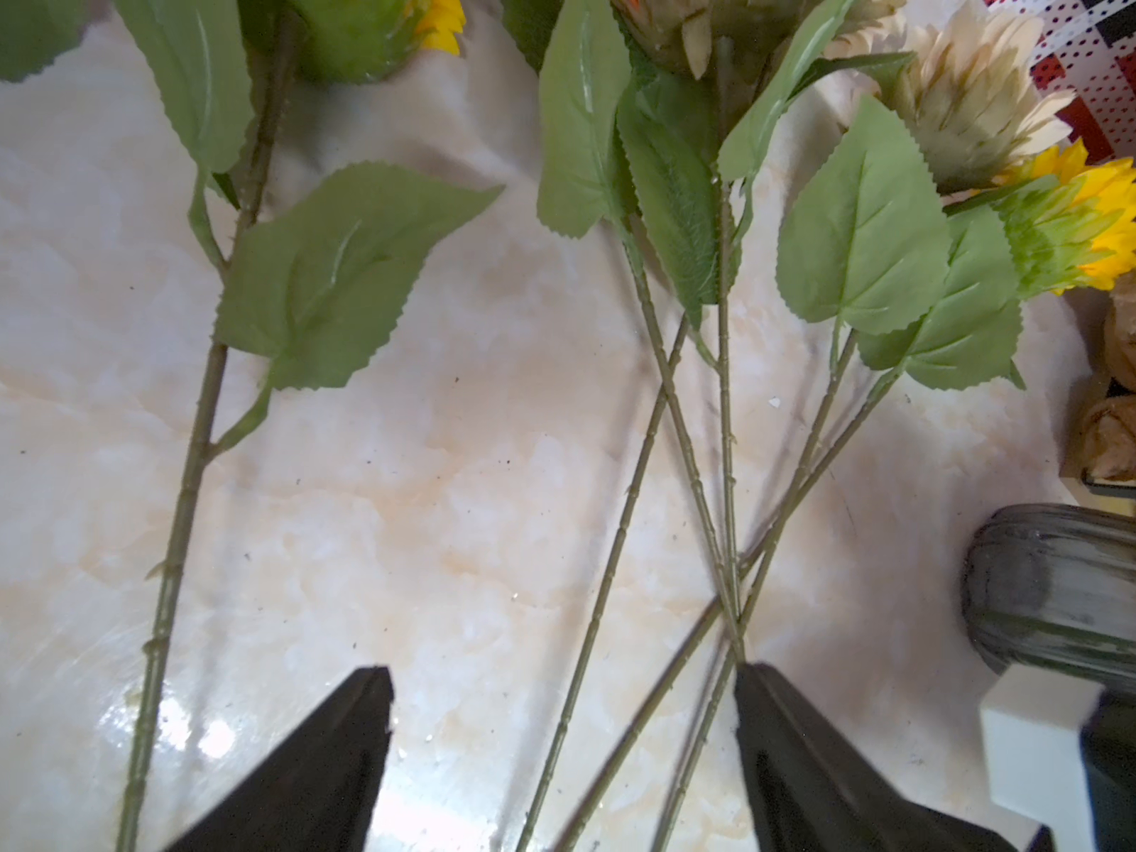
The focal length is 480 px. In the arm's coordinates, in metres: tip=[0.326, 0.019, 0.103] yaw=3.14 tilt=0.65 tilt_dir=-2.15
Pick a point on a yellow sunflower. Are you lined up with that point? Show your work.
Yellow sunflower: pixel (1076, 235)
Spot straight below the gripper: (466, 579)
Error right in the picture: about 0.287 m
Error up in the picture: about 0.143 m
Picture right, in the arm's axes = (cos(yaw), sin(yaw)) = (cos(3.14), sin(3.14)) = (-1.000, 0.002)
Picture up, in the arm's axes = (-sin(yaw), cos(yaw)) = (-0.002, -1.000)
Move = error right * picture right + error up * picture up = 0.287 * (-1.000, 0.002) + 0.143 * (-0.002, -1.000) = (-0.287, -0.142) m
Target = tip + move = (0.326, 0.019) + (-0.287, -0.142) = (0.039, -0.123) m
Length of the move = sqrt((-0.287)^2 + (-0.142)^2) = 0.320 m
Lined up (within 0.02 m)? 0.320 >= 0.02, so no
